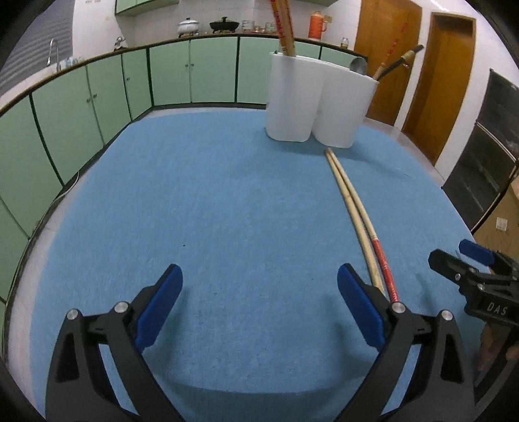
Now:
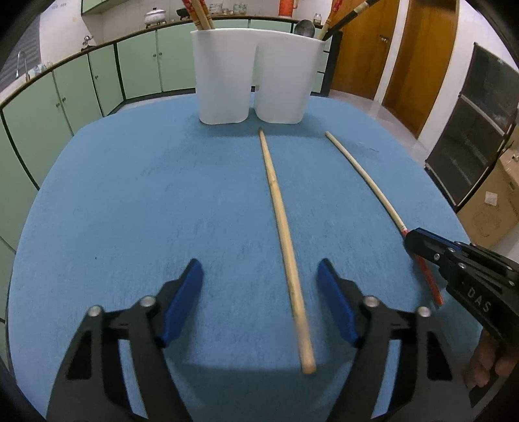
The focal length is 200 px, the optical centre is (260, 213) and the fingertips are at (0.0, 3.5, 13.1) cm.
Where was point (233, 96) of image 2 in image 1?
[302, 118]
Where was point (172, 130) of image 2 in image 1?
[244, 140]
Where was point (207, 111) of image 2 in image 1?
[277, 128]
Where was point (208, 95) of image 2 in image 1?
[280, 114]
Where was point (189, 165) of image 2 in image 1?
[268, 173]
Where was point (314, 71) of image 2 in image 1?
[367, 105]
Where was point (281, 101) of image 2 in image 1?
[338, 128]
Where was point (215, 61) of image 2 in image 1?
[294, 84]
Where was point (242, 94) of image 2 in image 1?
[309, 117]
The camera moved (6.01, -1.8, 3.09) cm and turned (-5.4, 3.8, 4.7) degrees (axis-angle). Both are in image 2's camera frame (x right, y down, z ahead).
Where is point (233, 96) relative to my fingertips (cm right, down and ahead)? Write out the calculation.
Same point in image 1: (302, 118)
Lens distortion: too large to triangulate
Depth by eye ≈ 20.7 cm
Right of the camera ≈ -3.2 cm
Down from the camera ≈ -13.9 cm
From the fingertips = (right, down, depth) - fingertips = (-3.2, -13.9, 20.7) - (0.0, 3.5, 13.1) = (-3.2, -17.4, 7.6) cm
Is that point where the fingertips would close? no
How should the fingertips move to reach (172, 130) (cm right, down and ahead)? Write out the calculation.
Same point in image 1: (244, 140)
Lens distortion: too large to triangulate
Depth by eye ≈ 22.0 cm
Right of the camera ≈ -11.2 cm
Down from the camera ≈ -10.5 cm
From the fingertips = (right, down, depth) - fingertips = (-11.2, -10.5, 22.0) - (0.0, 3.5, 13.1) = (-11.2, -14.0, 8.9) cm
Is that point where the fingertips would close? no
